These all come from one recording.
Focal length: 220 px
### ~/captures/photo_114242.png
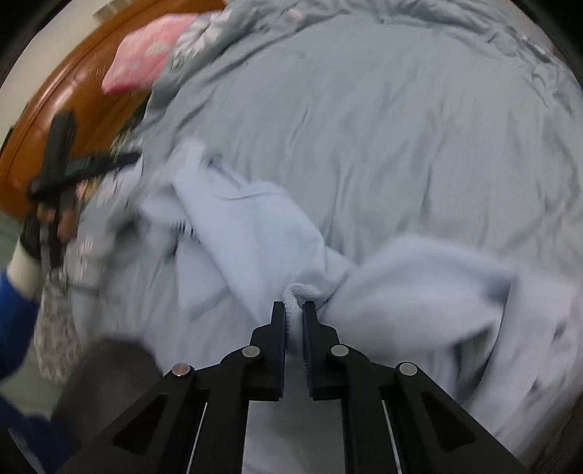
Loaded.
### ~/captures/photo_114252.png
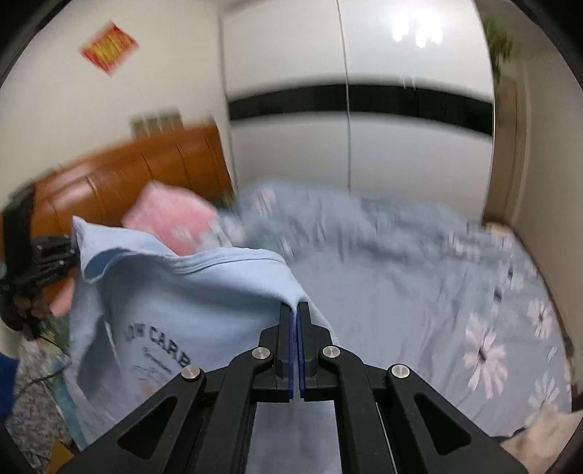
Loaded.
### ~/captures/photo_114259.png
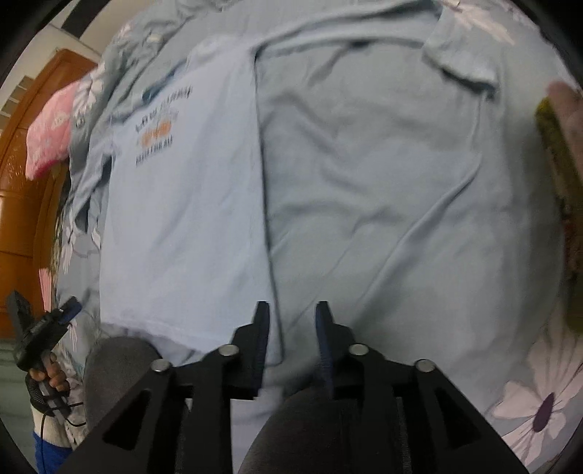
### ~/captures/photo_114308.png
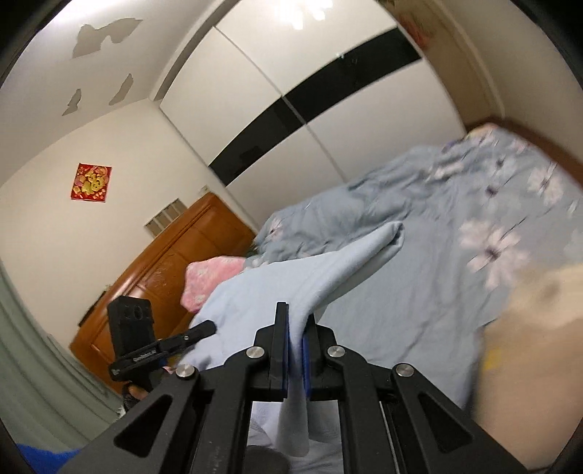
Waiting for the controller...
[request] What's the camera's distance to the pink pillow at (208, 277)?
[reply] 1.028 m
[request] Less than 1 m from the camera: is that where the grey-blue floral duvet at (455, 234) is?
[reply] Yep
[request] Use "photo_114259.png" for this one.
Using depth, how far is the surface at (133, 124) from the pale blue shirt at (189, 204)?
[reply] 0.294 m
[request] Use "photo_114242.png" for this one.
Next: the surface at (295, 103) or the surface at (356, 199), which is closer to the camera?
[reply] The surface at (356, 199)
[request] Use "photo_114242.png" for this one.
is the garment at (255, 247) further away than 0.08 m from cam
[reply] Yep
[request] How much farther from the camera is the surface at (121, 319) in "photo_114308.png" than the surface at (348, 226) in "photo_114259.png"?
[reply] 0.049 m
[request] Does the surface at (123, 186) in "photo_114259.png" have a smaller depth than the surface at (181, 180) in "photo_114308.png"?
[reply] Yep
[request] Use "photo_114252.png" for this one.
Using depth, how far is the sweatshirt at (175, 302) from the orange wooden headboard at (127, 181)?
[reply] 1.245 m
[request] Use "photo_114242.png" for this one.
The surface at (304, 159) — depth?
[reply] 0.209 m
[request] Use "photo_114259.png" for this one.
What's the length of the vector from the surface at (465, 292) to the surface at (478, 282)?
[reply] 0.013 m
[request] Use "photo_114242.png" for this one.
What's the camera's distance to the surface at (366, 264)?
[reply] 0.134 m
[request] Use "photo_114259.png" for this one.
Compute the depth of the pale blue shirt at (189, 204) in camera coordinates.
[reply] 0.205 m
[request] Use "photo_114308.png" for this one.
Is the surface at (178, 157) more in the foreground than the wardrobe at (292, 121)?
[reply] Nope
